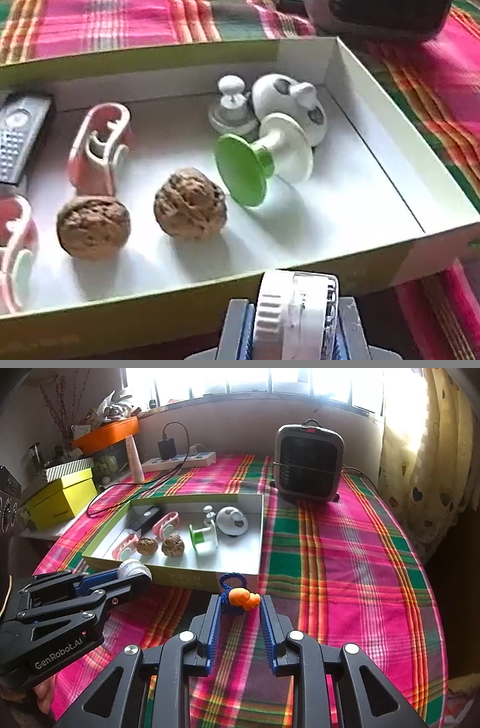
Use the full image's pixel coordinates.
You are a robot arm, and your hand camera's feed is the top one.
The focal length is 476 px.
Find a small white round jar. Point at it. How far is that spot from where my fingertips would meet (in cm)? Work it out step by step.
Where the fingertips would meet: pixel (289, 316), depth ≈ 13.1 cm
Small white round jar: pixel (297, 324), depth ≈ 10.3 cm
Forward = object depth - fingertip depth = 10.3 - 13.1 = -2.8 cm
Right of the fingertips ≈ 0.2 cm
Down from the fingertips ≈ -0.5 cm
Distance = √(forward² + right² + down²) = √((-2.8)² + 0.2² + (-0.5)²) = 2.9 cm
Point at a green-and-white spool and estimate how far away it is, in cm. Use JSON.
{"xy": [261, 161], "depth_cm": 19.3}
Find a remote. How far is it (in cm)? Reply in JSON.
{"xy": [10, 146], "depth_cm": 18.0}
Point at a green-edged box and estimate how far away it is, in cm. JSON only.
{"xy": [152, 324], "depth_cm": 14.6}
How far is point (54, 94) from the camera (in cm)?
22.3
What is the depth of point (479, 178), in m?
0.262
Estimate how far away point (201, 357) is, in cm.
9.4
